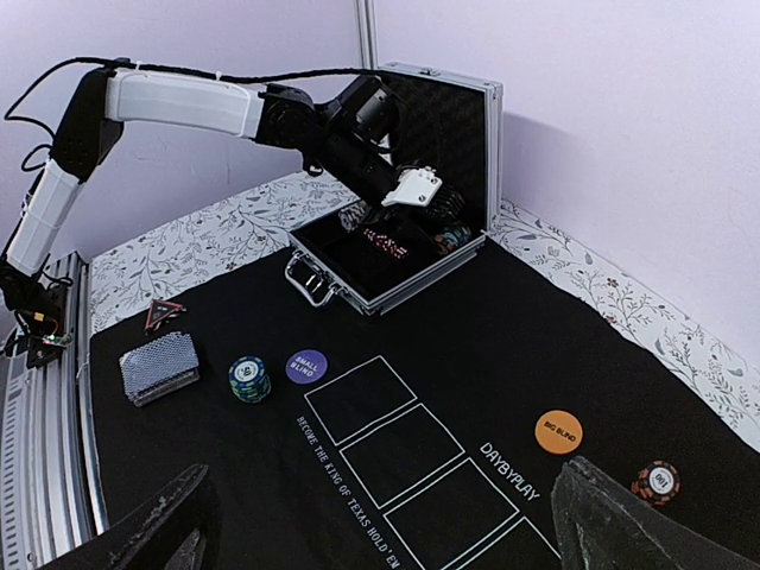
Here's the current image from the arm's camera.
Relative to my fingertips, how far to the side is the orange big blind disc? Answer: Right by 17.2 cm.
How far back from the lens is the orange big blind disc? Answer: Around 35.1 cm.
